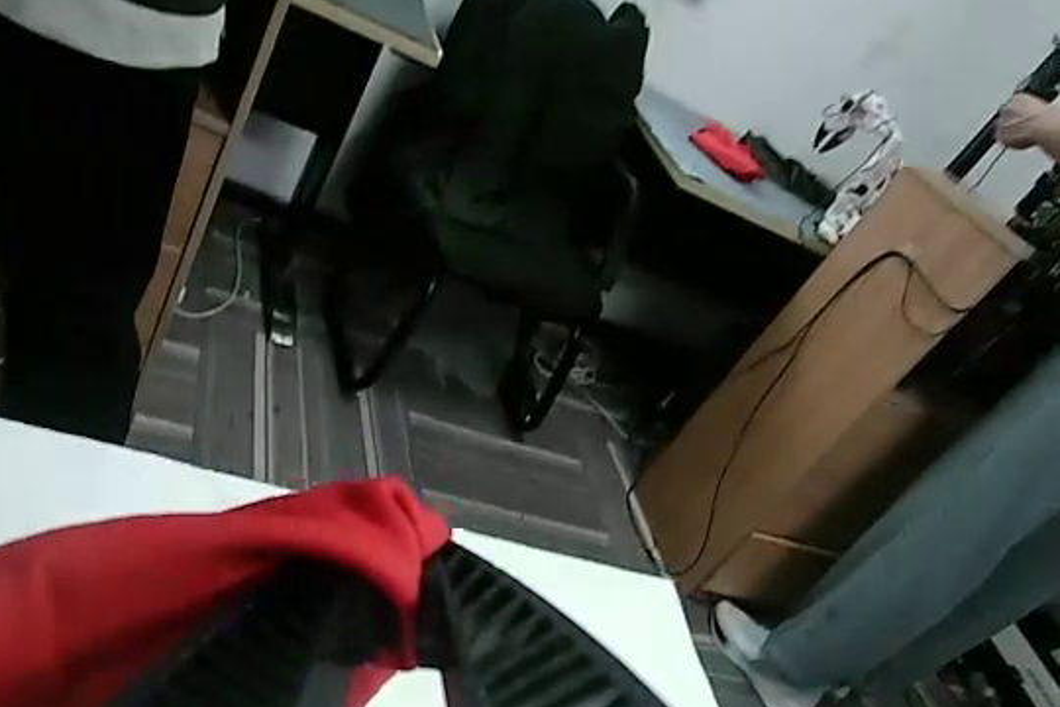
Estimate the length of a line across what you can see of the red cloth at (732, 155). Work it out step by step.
Real size ≈ 17.6 cm
Opposite edges: (702, 128), (759, 180)
Apparent size = √((759 - 702)² + (180 - 128)²) = 77 px
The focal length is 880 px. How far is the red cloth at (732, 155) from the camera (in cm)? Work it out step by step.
Depth = focal length · real size / apparent size = 880 · 17.6 / 77 = 201.1 cm
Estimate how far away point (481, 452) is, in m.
1.883
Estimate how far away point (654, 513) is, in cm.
203.0
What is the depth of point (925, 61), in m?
2.213
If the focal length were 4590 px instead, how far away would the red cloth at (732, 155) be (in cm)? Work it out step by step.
Depth = focal length · real size / apparent size = 4590 · 17.6 / 77 = 1049.1 cm
